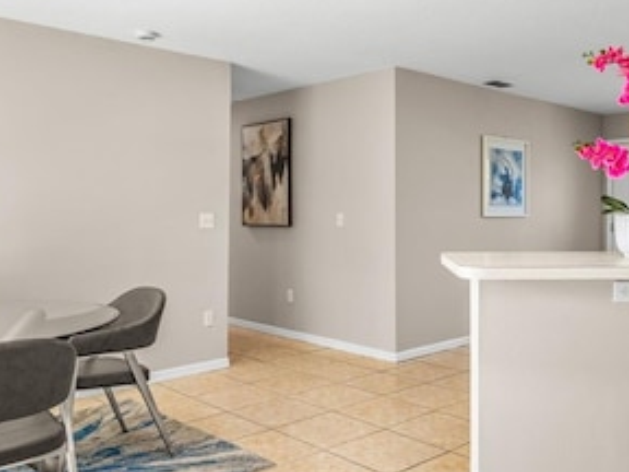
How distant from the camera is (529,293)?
2.11 meters

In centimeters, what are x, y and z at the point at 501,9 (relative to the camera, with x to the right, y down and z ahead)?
(105, -126, 347)

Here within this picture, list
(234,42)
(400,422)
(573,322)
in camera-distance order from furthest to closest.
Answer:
(234,42) → (400,422) → (573,322)

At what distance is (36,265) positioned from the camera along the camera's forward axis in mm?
3989

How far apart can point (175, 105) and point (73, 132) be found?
0.75 meters

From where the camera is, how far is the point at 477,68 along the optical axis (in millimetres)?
4923

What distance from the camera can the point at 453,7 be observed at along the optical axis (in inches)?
136

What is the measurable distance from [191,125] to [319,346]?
2.23m

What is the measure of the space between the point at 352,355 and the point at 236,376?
109cm

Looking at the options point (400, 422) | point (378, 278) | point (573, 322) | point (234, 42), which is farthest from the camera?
point (378, 278)

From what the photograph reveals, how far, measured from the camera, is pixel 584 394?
210 cm

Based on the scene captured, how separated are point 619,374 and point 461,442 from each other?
4.46 ft

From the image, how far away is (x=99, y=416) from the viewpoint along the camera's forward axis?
12.5ft

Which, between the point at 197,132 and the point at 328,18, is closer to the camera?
the point at 328,18

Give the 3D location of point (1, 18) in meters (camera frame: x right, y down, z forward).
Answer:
(-1.80, -1.27, 3.84)

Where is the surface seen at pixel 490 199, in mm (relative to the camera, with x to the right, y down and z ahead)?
(1627, -335, 5748)

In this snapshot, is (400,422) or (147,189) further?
(147,189)

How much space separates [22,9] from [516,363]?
10.7 feet

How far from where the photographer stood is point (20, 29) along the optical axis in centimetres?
392

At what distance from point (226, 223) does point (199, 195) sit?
1.08 feet

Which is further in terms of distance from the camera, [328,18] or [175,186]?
[175,186]

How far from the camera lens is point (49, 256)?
404 cm

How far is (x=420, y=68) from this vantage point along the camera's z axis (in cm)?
497
